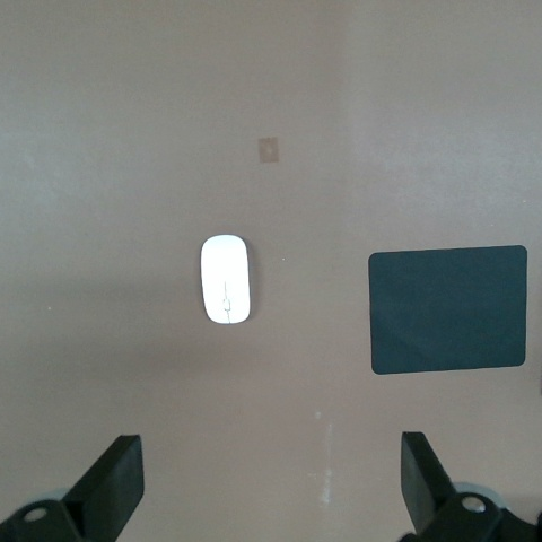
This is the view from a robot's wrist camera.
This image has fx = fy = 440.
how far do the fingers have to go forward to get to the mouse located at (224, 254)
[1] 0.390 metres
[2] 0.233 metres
[1] 0.390 metres
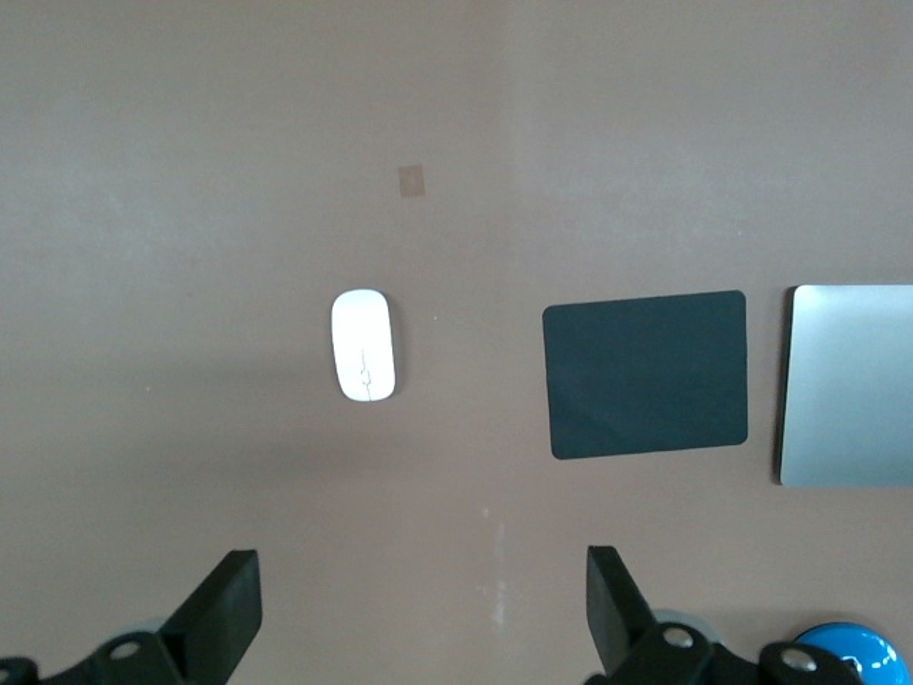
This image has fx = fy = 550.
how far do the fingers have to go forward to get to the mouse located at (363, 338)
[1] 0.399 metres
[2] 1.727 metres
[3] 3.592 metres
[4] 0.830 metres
[1] 0.399 metres
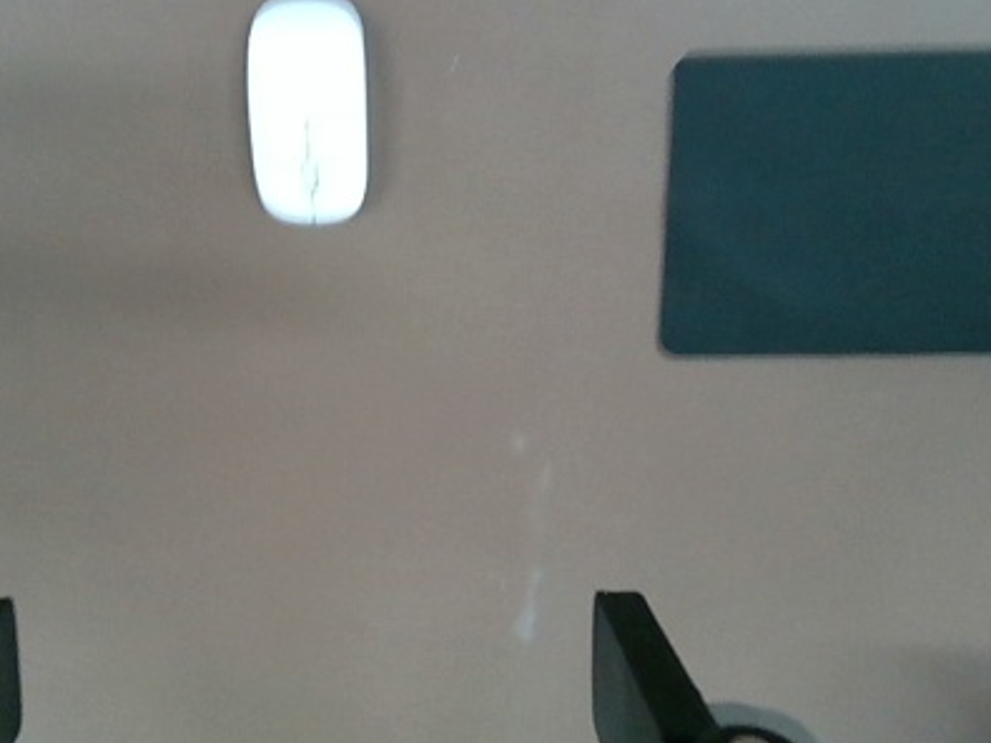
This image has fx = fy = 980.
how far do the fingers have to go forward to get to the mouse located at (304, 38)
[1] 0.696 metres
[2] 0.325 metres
[2] 0.325 metres
